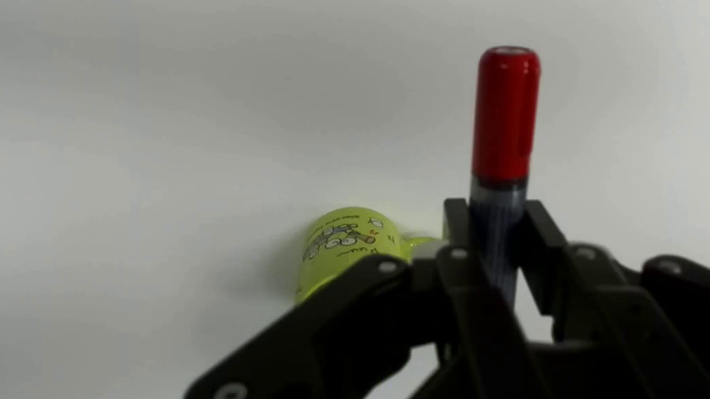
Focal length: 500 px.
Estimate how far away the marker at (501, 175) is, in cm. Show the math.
Real span ~ 1.6 cm
Endpoints: (472, 172), (527, 178)
Span in the image = sqrt((527 - 472)**2 + (178 - 172)**2) = 55 px
Distance = focal length * real span / span in the image = 500 * 1.6 / 55 = 14.5 cm
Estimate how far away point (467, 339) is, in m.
0.089
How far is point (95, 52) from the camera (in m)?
0.336
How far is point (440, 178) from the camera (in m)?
0.402
